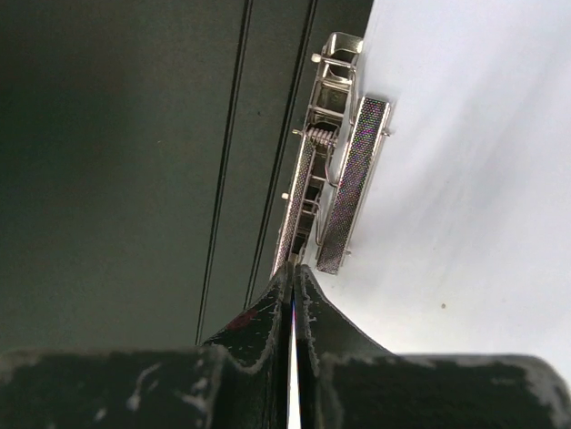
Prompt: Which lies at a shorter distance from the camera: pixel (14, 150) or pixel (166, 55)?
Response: Pixel (166, 55).

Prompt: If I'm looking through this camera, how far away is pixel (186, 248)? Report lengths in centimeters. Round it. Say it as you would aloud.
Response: Seventeen centimetres.

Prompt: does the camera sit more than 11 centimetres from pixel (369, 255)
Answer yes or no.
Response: Yes.

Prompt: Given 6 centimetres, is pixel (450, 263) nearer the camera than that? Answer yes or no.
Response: No.

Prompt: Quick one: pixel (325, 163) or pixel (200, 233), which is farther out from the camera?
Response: Pixel (200, 233).

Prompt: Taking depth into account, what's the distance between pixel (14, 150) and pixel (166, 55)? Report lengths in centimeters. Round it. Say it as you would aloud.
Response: Eight centimetres.

